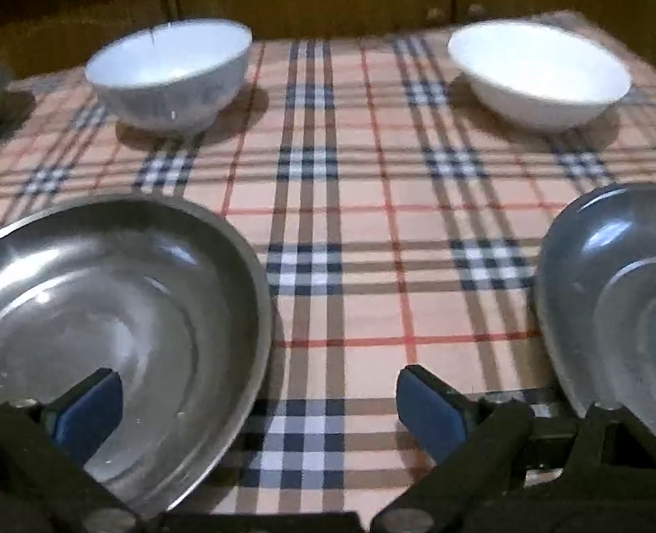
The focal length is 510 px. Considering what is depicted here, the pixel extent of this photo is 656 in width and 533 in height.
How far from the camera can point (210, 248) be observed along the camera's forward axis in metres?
0.252

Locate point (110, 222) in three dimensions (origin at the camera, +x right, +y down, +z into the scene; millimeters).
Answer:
(-125, -25, 273)

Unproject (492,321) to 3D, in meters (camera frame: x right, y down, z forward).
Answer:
(0.081, 0.027, 0.238)

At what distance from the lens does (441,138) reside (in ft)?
1.198

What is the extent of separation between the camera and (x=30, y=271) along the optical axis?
259 millimetres

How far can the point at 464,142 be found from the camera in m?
0.362

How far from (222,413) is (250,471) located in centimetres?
2.6

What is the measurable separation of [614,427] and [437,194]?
245mm

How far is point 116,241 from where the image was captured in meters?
0.273

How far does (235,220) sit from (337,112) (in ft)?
0.488

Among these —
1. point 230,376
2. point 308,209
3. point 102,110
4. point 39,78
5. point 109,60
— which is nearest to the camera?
point 230,376

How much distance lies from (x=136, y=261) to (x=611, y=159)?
34.1cm

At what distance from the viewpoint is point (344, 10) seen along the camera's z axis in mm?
629

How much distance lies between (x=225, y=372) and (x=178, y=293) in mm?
65

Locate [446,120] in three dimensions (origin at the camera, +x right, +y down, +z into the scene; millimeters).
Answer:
(96, -114, 385)

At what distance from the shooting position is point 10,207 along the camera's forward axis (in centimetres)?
32.5

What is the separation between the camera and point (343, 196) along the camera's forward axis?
0.316 m

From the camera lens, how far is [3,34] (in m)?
0.629

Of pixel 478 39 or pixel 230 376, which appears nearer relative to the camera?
pixel 230 376

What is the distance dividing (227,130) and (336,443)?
26.9cm

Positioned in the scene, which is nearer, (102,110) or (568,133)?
(568,133)

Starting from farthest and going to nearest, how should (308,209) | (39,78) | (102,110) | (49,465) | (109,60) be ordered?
(39,78), (102,110), (109,60), (308,209), (49,465)
